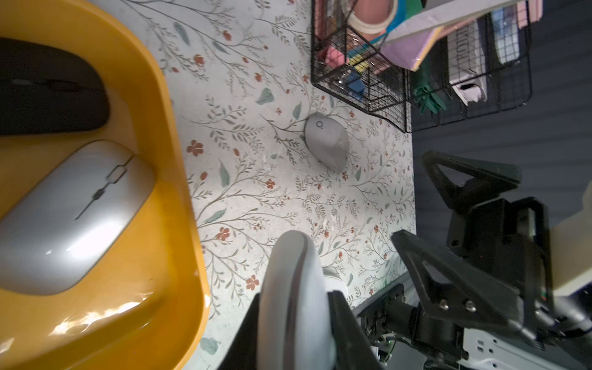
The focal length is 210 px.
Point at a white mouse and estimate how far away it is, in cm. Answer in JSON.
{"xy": [326, 144], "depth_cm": 33.1}
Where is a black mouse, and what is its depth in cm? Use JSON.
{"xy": [48, 92], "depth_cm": 13.9}
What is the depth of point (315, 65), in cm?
35.5
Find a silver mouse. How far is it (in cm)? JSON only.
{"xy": [70, 218], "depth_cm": 14.3}
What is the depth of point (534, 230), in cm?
17.2
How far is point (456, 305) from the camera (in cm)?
15.7
